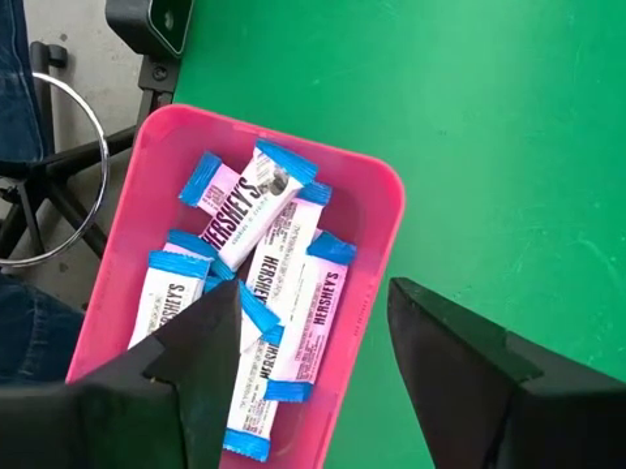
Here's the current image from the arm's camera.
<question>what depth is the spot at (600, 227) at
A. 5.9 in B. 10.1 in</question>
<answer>B. 10.1 in</answer>
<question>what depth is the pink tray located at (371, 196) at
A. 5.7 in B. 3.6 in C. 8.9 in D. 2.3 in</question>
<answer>C. 8.9 in</answer>
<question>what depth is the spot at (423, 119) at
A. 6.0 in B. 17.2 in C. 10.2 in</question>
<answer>C. 10.2 in</answer>
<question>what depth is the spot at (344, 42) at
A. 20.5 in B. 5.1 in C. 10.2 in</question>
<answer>C. 10.2 in</answer>
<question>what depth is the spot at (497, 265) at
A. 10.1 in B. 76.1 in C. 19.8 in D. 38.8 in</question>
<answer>A. 10.1 in</answer>
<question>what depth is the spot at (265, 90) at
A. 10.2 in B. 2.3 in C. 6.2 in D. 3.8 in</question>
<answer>A. 10.2 in</answer>
